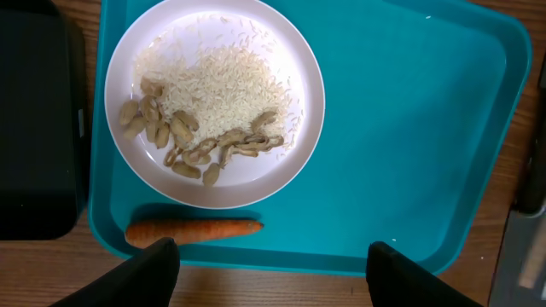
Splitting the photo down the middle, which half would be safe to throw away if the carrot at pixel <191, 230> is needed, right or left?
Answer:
right
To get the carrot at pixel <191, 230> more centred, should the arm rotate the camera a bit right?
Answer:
no
